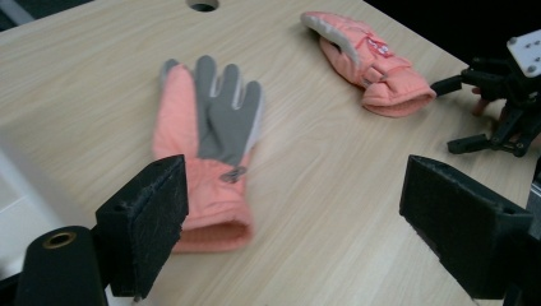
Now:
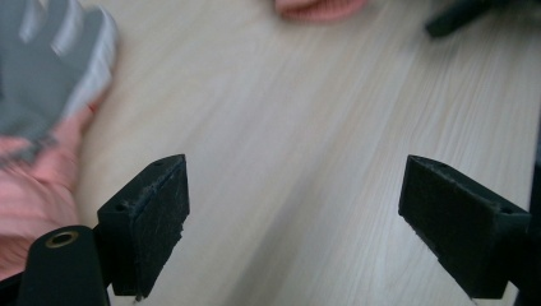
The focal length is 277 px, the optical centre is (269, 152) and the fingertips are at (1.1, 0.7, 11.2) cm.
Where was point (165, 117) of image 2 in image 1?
[288, 163]
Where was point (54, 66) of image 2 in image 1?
[235, 119]
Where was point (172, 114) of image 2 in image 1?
[293, 161]
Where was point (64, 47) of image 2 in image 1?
[236, 104]
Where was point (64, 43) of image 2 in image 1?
[236, 101]
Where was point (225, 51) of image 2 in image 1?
[326, 124]
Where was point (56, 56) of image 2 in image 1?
[234, 111]
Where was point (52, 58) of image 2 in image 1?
[233, 112]
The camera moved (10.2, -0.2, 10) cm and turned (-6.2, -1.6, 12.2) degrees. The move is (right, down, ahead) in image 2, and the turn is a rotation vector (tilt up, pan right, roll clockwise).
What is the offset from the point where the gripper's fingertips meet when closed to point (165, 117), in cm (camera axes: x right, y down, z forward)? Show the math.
In image 1: (288, 163)
Lens distortion: small
Corrected for the turn = (288, 163) rotated by (6.2, 1.6, -12.2) degrees = (295, 128)
Disparity in x = 295 - 165 = 130 px
Pixels from centre = 295 - 269 = 26 px
Depth = (focal length * move right - pixels from centre * move ahead) / disparity = (277 * 10.2 - 26 * 10) / 130 = (2825.4 - 260) / 130 = 2565.4 / 130 = 19.7 cm
Right of the camera = (x - centre x) * depth / focal length = (165 - 269) * 19.7 / 277 = -7.4 cm
Down from the camera = (y - centre y) * depth / focal length = (117 - 152) * 19.7 / 277 = -2.5 cm
From the fingertips = (right, down, depth) - fingertips = (-7.4, -2.5, 19.7) - (1.1, 0.7, 11.2) = (-8.5, -3.2, 8.5) cm
Would closing now pinch that exact spot? no
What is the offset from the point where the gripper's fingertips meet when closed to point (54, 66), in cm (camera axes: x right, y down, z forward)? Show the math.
In image 1: (235, 119)
Lens distortion: small
Corrected for the turn = (235, 119) rotated by (6.2, 1.6, -12.2) degrees = (233, 96)
Disparity in x = 233 - 54 = 179 px
Pixels from centre = 233 - 269 = -36 px
Depth = (focal length * move right - pixels from centre * move ahead) / disparity = (277 * 10.2 - (-36) * 10) / 179 = (2825.4 - (-360)) / 179 = 3185.4 / 179 = 17.8 cm
Right of the camera ≈ -14.0 cm
Down from the camera ≈ -5.6 cm
From the fingertips = (right, down, depth) - fingertips = (-14.0, -5.6, 17.8) - (1.1, 0.7, 11.2) = (-15.1, -6.3, 6.6) cm
Would closing now pinch that exact spot? no
